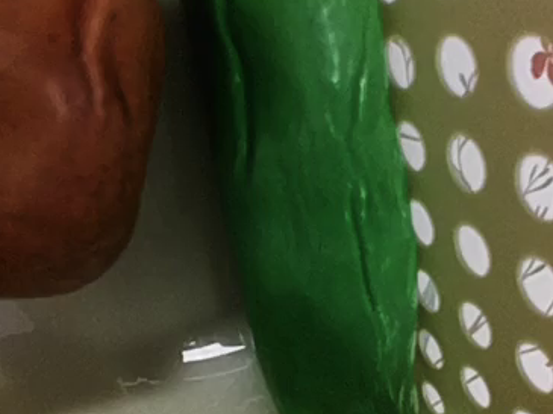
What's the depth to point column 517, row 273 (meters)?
0.068 m.

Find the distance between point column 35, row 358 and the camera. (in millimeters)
101 mm.

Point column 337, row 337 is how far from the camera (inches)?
3.5 in.

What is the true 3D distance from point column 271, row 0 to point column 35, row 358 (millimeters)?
86 mm.

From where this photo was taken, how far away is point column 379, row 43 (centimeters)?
7.8 cm.

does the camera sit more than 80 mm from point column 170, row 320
Yes.

